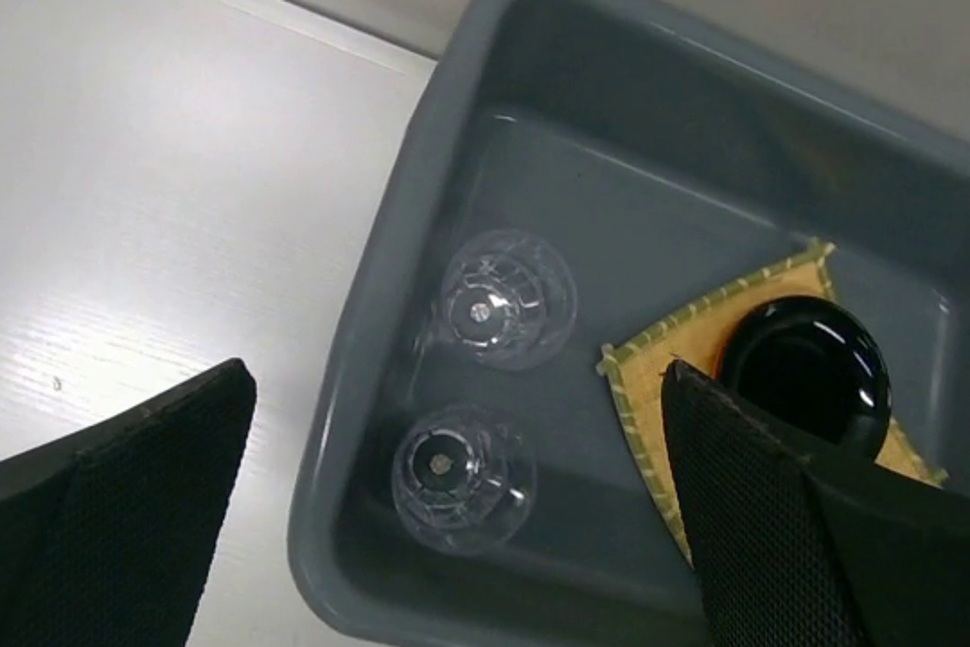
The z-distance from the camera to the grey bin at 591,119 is 20.2 inches.
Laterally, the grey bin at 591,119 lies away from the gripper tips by 3.3 inches right.
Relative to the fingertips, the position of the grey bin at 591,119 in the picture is higher.
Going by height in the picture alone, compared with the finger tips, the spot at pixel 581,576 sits lower.
